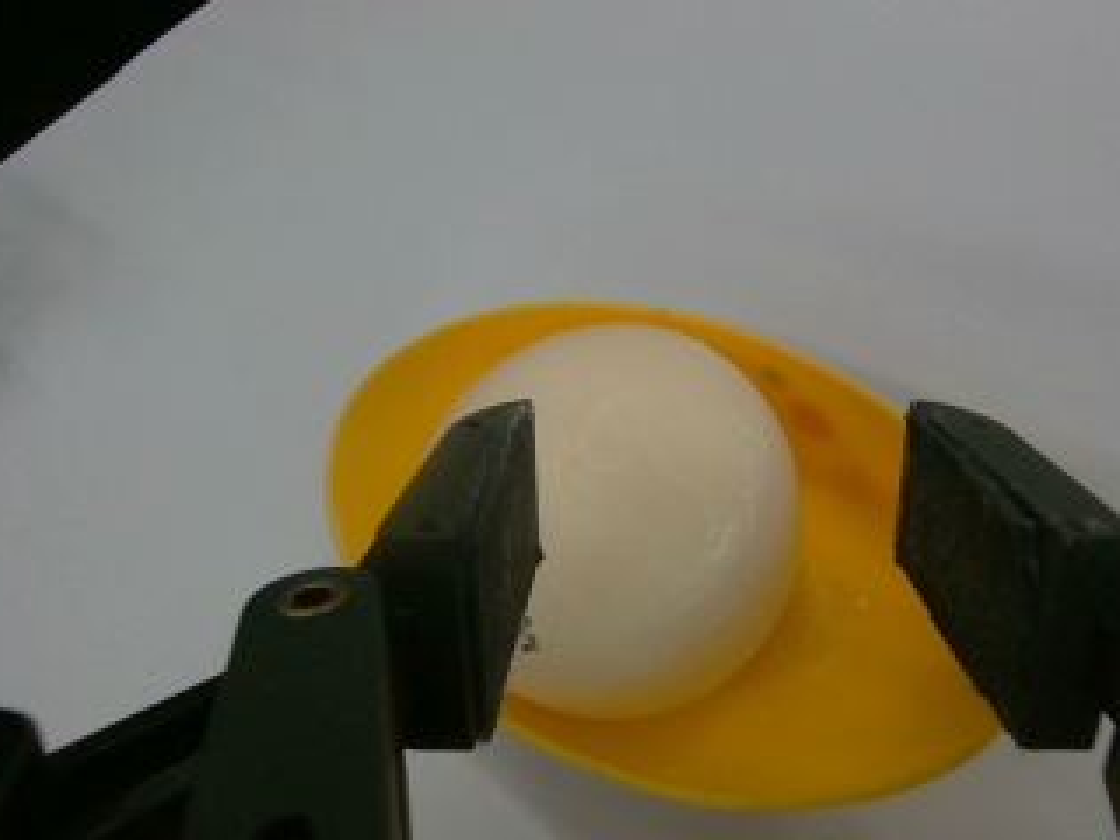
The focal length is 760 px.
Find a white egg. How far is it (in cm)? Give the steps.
Position in the image: (663, 449)
Edge pixels: (595, 326), (679, 701)
Size in pixels = √((679 − 595)² + (701 − 326)²) = 384 px
Real size ≈ 6.8 cm
Distance from the camera = focal length × real size ÷ size in pixels = 760 × 6.8 ÷ 384 = 13.5 cm
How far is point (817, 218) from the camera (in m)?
0.223
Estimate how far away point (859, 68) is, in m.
0.252
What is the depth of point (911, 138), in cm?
23.0
